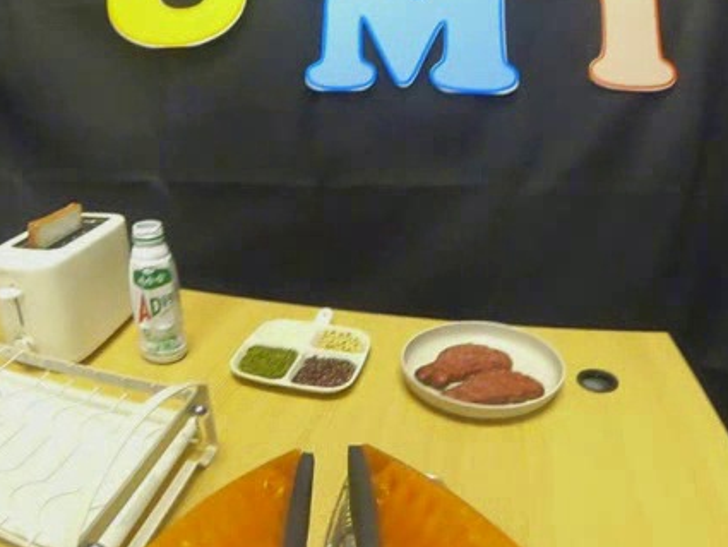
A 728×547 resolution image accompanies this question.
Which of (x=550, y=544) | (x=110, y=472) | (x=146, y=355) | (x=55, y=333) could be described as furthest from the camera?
(x=146, y=355)

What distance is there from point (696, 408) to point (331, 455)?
43.1 centimetres

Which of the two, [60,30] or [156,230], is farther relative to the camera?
[60,30]

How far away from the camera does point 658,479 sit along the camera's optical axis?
464mm

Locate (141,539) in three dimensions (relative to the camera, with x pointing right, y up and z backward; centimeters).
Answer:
(-16.8, -24.1, -36.7)

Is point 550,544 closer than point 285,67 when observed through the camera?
Yes

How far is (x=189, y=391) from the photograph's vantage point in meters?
0.482

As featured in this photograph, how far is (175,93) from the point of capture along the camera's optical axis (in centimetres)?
86.1

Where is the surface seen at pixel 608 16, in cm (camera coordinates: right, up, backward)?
(41.2, 47.5, -77.2)

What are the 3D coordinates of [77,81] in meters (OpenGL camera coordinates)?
(-0.510, 0.386, -0.854)

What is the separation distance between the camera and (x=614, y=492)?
0.455 m

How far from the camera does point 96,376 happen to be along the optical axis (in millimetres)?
512

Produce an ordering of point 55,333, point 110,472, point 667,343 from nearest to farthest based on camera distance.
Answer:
point 110,472 < point 55,333 < point 667,343

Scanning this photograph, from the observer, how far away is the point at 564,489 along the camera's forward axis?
467 mm

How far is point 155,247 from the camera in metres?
0.610

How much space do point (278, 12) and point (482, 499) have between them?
0.827 metres

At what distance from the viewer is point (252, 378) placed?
63.7cm

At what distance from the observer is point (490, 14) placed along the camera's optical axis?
789 millimetres

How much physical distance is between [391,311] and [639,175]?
1.685 feet

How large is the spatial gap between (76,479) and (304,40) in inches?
30.41

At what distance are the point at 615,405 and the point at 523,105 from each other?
0.546 metres

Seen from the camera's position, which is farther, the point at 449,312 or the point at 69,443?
the point at 449,312

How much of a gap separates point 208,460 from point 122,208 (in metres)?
0.630
